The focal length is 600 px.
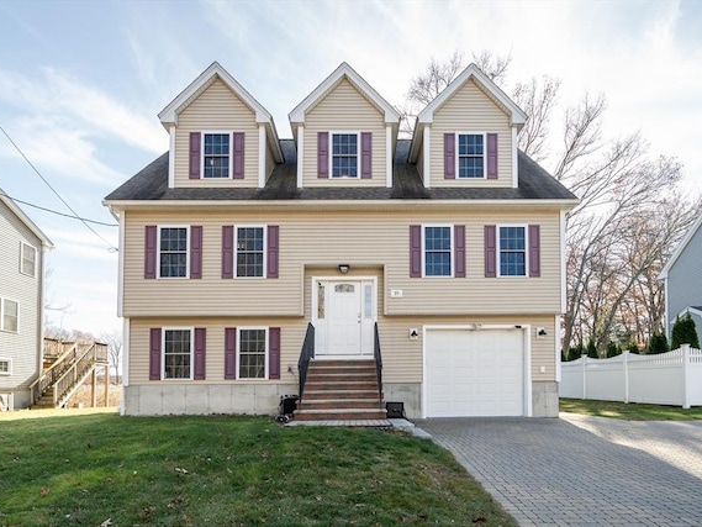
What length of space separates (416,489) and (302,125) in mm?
10680

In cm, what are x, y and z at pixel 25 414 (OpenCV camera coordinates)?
(-941, 435, 1700)

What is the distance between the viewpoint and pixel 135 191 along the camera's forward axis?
15.2 meters

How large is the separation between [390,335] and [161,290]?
5.88 m

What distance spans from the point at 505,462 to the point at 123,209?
10.8m

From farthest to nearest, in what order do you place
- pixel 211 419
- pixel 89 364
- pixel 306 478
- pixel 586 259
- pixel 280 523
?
pixel 586 259, pixel 89 364, pixel 211 419, pixel 306 478, pixel 280 523

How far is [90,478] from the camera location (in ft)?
23.9

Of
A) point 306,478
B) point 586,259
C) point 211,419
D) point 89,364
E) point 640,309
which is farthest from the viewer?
point 640,309

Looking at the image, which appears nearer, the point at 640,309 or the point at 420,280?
the point at 420,280

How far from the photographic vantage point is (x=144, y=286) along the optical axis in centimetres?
1480

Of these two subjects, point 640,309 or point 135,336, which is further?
point 640,309

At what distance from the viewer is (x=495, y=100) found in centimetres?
1563

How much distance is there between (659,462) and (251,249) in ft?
32.4

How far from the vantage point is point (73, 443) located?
365 inches

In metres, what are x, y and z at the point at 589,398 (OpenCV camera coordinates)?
(8.79, 4.97, 22.25)

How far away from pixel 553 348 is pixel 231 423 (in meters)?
8.37

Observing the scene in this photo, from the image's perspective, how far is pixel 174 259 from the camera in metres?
15.0

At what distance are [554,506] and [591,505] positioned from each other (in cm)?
46

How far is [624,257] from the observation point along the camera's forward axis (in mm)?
31397

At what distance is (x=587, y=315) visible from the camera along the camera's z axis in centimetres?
3758

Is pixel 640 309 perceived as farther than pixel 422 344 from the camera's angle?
Yes

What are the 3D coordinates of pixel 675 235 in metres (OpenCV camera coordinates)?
(16.19, -1.42, 30.16)

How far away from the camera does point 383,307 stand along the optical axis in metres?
15.2
